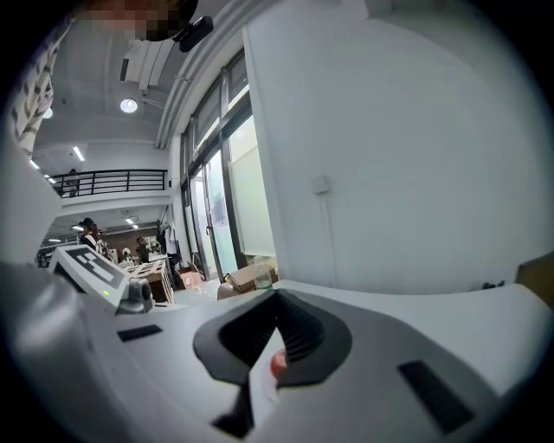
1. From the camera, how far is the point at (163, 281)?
Around 64.7 cm.
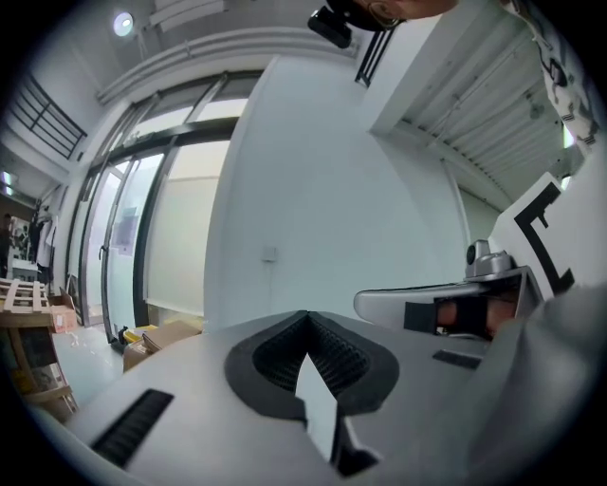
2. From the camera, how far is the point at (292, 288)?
Around 76.5 cm.
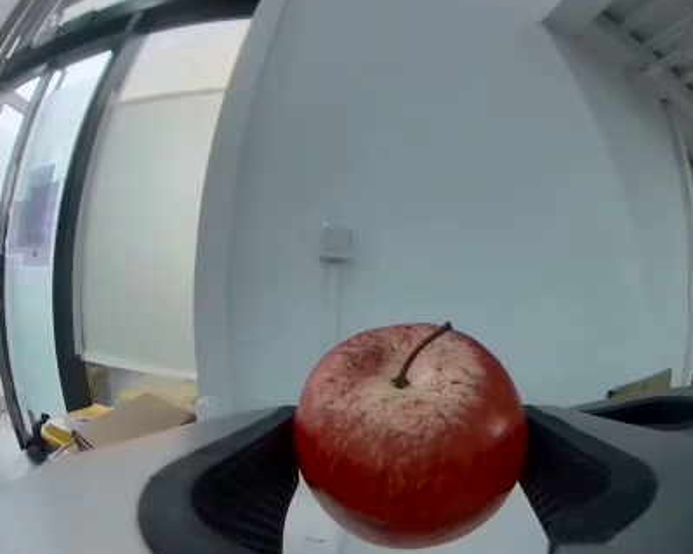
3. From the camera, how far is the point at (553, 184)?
Around 69.6 cm.
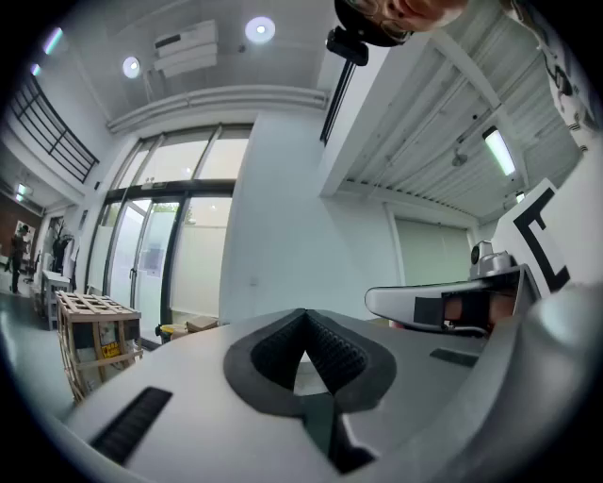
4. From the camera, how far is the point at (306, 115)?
Around 255.6 cm.
